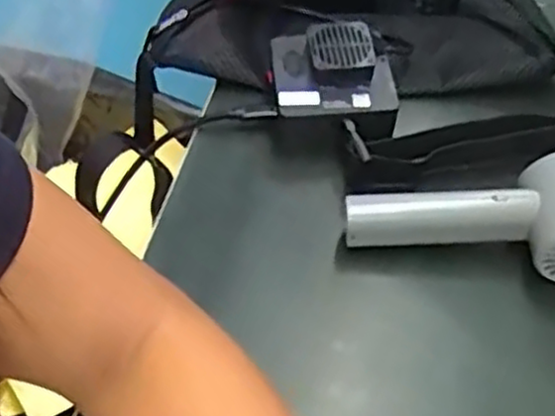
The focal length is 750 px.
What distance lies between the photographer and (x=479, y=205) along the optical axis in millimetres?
420

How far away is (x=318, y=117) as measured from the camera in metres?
0.48

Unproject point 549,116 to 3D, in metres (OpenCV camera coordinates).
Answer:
(0.175, -0.059, 0.479)

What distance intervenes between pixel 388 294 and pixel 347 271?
0.03 metres

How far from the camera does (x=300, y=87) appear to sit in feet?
1.60

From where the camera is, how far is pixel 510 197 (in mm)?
418

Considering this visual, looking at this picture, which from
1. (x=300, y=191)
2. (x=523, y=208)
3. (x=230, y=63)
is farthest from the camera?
(x=230, y=63)

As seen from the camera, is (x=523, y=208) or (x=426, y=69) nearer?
(x=523, y=208)

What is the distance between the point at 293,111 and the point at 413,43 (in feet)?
0.41

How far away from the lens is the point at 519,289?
0.42 meters

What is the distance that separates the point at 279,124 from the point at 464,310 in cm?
17.0

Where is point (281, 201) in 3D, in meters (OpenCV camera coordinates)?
(0.003, -0.004, 0.476)

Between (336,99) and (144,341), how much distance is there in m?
0.23

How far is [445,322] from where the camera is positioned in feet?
1.32

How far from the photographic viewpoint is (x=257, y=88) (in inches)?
20.80

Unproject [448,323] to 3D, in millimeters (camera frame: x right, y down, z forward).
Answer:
(92, 62, 400)

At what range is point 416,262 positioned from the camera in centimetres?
43.1

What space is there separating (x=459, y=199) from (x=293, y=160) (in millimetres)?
114

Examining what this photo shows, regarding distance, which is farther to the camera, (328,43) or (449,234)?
(328,43)

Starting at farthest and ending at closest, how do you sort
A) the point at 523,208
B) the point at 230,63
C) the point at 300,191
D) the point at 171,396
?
the point at 230,63
the point at 300,191
the point at 523,208
the point at 171,396

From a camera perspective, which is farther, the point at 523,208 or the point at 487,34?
the point at 487,34

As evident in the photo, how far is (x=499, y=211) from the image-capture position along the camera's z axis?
41.8 cm

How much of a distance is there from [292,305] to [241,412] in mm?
117
